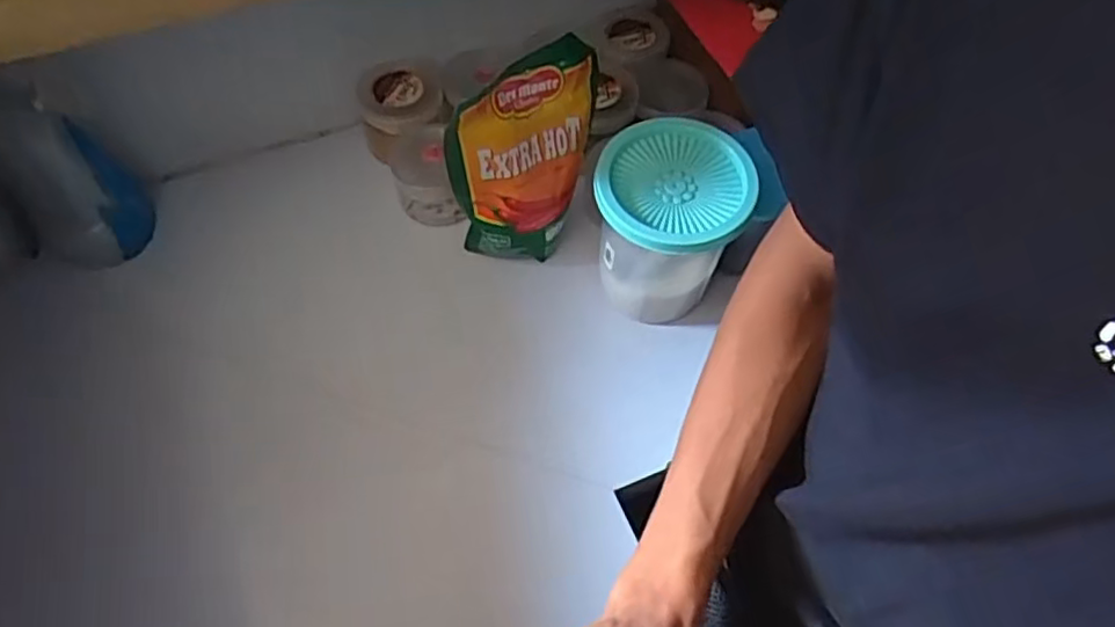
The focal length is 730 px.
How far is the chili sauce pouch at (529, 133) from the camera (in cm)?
64.6
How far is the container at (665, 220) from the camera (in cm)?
67.1
